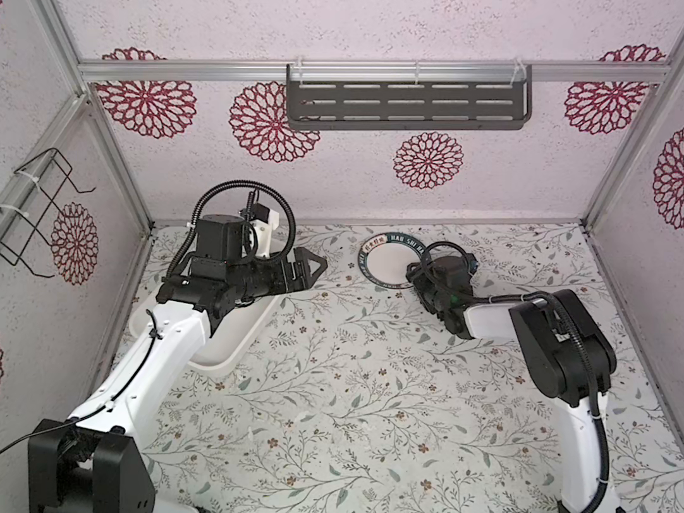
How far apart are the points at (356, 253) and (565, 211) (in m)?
0.588
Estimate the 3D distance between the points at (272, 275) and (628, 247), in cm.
90.5
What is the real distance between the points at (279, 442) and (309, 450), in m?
0.060
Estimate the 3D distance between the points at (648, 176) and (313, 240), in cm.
79.8
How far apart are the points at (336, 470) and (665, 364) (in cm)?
74.2
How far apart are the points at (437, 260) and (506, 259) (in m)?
0.338
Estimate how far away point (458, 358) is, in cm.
99.1
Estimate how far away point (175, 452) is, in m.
0.867
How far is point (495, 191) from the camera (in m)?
1.224
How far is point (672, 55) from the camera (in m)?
0.937
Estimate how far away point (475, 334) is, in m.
0.808
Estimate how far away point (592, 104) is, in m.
1.038
